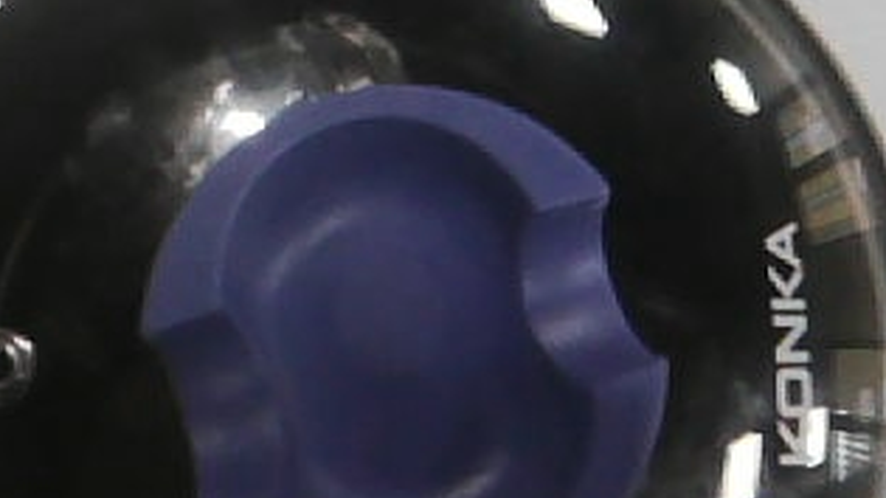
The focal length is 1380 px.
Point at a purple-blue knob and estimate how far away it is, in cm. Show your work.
Location: (414, 381)
Edge pixels: (183, 417), (613, 295)
Span in the image = sqrt((613 - 183)^2 + (417 - 295)^2) = 447 px
True span: about 5.1 cm
Depth = focal length * true span / span in the image = 1380 * 5.1 / 447 = 15.7 cm
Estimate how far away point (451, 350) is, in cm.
16.2
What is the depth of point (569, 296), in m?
0.160
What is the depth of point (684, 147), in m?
0.209
